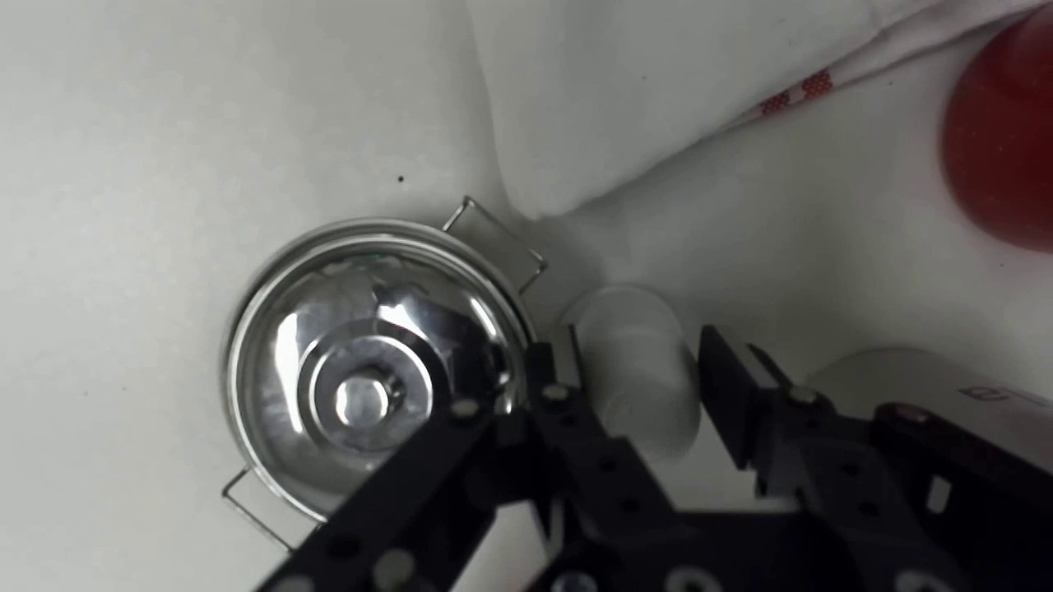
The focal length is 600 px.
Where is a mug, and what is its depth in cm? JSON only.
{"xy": [1007, 136], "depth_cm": 17.1}
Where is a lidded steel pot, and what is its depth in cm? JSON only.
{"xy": [370, 386], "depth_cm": 17.1}
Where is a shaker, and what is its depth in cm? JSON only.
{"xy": [646, 382], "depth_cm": 15.0}
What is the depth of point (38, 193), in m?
0.22
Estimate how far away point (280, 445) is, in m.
0.19
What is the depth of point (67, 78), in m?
0.21
